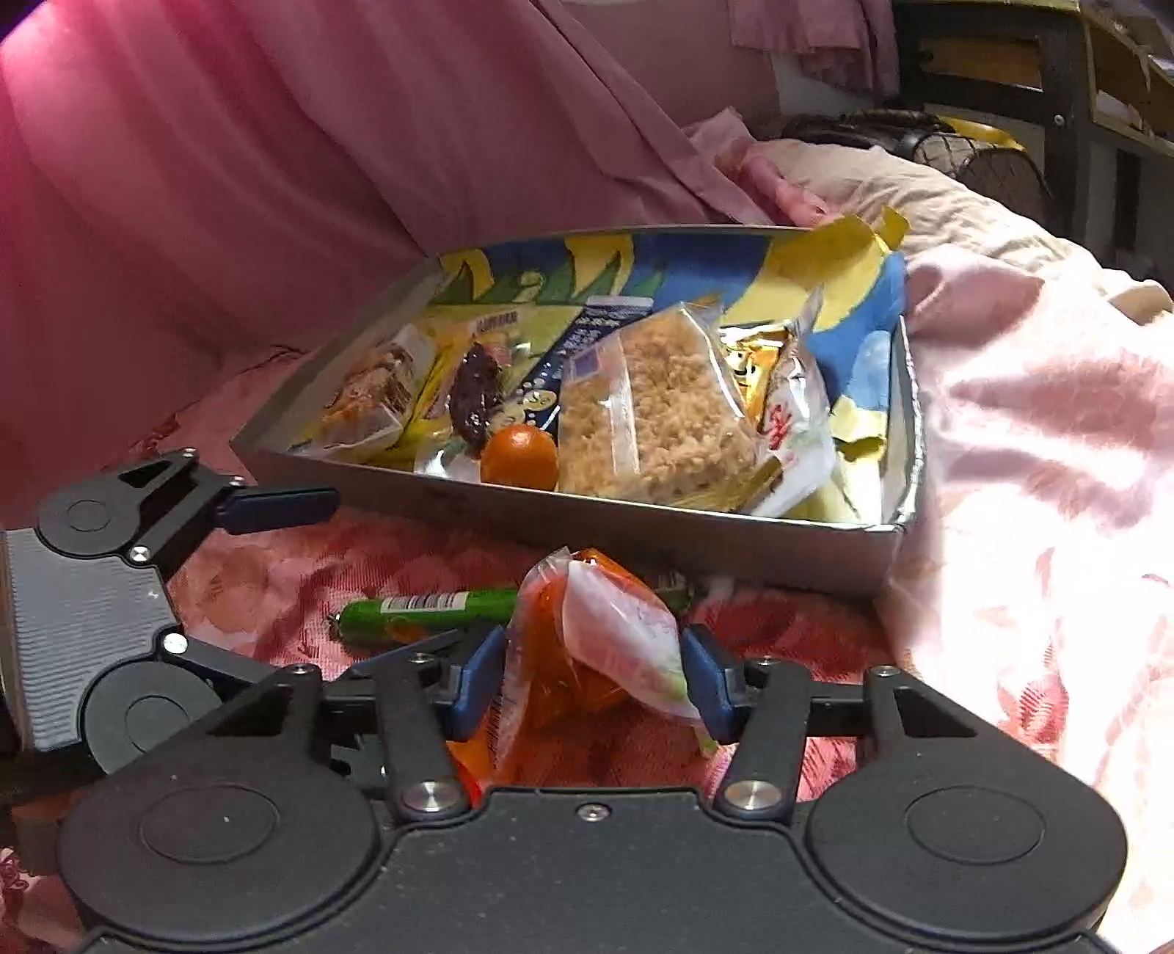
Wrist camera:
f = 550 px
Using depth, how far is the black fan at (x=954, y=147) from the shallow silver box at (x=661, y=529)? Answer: 18.7 inches
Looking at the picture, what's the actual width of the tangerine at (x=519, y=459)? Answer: 1.2 inches
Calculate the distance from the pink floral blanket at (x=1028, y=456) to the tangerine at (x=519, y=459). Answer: 8.6 inches
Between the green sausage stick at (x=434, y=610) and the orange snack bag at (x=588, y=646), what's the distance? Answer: 3.7 inches
